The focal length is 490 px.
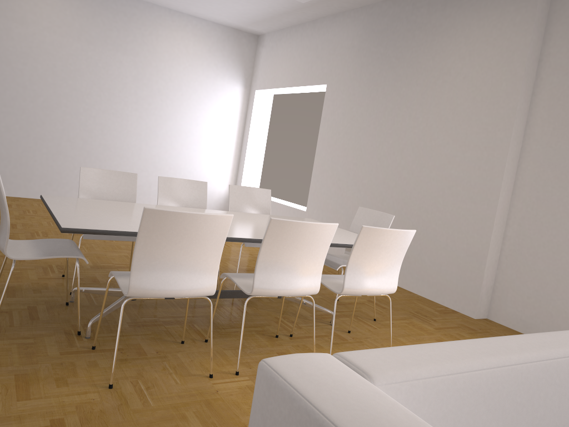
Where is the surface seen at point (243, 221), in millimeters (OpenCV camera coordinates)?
(-325, 144, 3871)

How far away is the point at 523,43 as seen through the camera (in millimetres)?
4680

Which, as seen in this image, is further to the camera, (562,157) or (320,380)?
(562,157)

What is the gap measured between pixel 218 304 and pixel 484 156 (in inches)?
118

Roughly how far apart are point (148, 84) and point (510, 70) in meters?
5.96

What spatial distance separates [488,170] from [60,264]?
4.16m

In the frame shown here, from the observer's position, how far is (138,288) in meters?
2.46

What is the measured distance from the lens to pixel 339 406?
33.3 inches

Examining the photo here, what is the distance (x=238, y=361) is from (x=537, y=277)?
3.13 meters

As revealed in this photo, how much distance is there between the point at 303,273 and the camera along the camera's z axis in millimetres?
2956

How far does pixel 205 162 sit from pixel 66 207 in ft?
20.1

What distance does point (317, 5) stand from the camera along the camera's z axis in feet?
23.3

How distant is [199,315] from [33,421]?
5.51 feet

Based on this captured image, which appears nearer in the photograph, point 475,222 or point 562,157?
point 562,157

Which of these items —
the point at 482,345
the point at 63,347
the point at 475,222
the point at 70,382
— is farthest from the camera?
the point at 475,222

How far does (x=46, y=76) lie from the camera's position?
7727 millimetres

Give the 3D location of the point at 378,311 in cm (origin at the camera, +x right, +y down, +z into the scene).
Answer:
(87, 101, 459)

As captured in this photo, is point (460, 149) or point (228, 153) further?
point (228, 153)

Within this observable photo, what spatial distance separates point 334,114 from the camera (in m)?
7.13

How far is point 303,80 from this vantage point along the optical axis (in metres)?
7.94

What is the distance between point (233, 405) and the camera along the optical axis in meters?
2.47

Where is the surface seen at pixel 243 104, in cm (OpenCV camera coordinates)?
(-79, -190, 951)

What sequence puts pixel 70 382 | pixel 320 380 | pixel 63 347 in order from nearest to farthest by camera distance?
pixel 320 380 → pixel 70 382 → pixel 63 347
